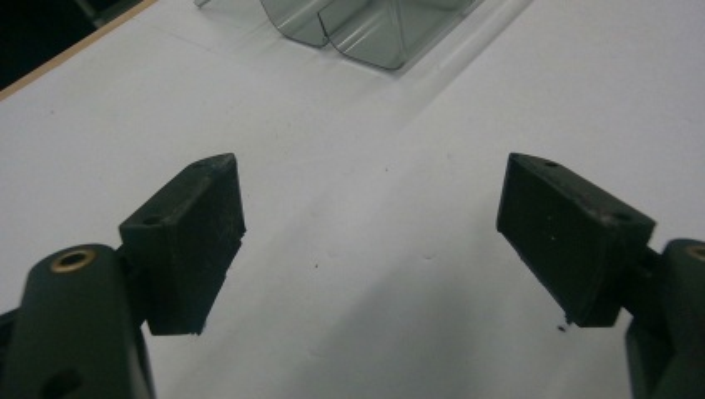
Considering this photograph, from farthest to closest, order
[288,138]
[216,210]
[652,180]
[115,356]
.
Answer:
[288,138] → [652,180] → [216,210] → [115,356]

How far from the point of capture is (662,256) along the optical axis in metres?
0.067

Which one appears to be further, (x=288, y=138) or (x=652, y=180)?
(x=288, y=138)

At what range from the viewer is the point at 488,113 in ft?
0.528

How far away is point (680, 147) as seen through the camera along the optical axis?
0.421ft

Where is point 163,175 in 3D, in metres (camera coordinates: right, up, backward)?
(-0.102, 0.014, -0.194)

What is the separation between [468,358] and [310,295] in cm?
5.7

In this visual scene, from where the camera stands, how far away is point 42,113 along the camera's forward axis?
27.8 cm

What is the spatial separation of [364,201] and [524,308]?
0.230 feet

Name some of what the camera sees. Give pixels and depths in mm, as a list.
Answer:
- box (366, 29): 226 mm

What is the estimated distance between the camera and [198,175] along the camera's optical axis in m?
0.091

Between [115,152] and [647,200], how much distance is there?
26.6 cm

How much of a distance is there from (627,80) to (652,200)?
0.062 m

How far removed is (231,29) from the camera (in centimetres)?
28.0

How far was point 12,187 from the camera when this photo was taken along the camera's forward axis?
22.7 centimetres

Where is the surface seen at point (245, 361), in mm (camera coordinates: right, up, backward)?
(-37, -55, -124)

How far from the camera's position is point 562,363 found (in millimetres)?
100
